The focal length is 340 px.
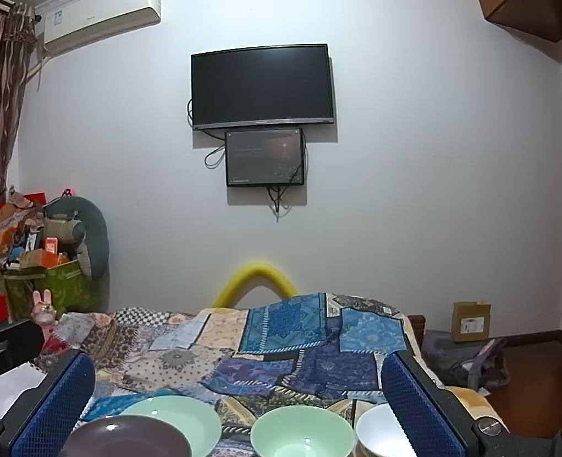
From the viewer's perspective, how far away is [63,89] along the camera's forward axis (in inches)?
69.90

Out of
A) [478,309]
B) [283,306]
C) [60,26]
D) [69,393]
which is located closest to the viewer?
[69,393]

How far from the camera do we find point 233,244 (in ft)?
5.89

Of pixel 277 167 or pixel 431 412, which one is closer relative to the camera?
pixel 431 412

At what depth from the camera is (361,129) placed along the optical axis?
5.556 feet

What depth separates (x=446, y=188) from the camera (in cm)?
169.2

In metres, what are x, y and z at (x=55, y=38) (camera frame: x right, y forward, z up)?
(-1.409, 1.619, 1.312)

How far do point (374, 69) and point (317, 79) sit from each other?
1.114 feet

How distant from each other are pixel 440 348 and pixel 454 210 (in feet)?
2.40

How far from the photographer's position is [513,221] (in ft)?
5.51

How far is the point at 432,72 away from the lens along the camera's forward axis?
1631mm

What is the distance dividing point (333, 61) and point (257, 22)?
47.8 cm

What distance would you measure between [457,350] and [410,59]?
1531 millimetres

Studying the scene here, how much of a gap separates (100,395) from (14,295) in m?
1.16

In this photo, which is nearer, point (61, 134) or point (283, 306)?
point (283, 306)

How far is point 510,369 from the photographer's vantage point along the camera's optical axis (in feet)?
5.02

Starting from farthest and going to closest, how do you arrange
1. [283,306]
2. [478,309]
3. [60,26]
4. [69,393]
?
[60,26] > [478,309] > [283,306] > [69,393]

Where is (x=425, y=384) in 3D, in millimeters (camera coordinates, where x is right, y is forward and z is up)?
(47, 92, -47)

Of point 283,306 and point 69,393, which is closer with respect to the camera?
point 69,393

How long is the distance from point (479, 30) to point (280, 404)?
2.23 metres

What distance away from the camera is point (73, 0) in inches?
67.02

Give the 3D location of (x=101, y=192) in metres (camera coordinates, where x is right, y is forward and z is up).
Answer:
(-1.051, 1.811, 0.233)

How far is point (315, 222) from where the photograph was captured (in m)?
1.76
